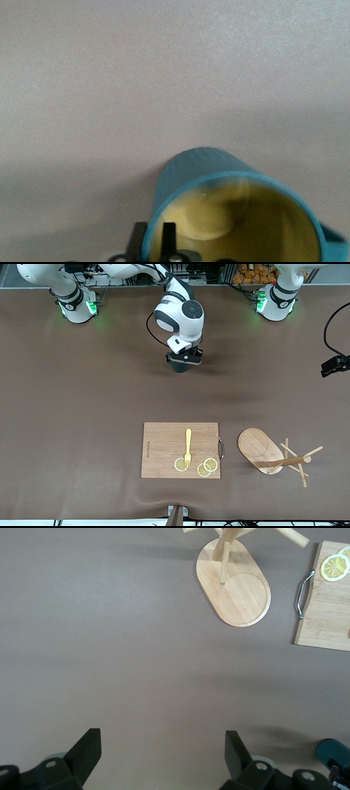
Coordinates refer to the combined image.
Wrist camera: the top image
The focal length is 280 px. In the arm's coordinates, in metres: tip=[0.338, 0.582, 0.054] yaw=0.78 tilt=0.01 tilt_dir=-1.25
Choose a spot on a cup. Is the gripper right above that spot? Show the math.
Cup: pixel (252, 227)
Where the gripper would land: (156, 236)
Gap right in the picture: about 0.065 m
Gap up in the picture: about -0.010 m (measured parallel to the ground, though from here the point appears above the landing spot)
Picture right, in the arm's axes = (cos(yaw), sin(yaw)) = (cos(0.78), sin(0.78)) = (0.711, 0.703)
Picture up, in the arm's axes = (-sin(yaw), cos(yaw)) = (-0.703, 0.711)
Move = gap right * picture right + gap up * picture up = 0.065 * (0.711, 0.703) + (-0.010) * (-0.703, 0.711) = (0.053, 0.039) m
New position = tip + move = (0.338, 0.582) + (0.053, 0.039) = (0.391, 0.621) m
Distance to move = sqrt(0.053^2 + 0.039^2) = 0.066 m
Lined up (within 0.02 m)? 0.066 >= 0.02, so no
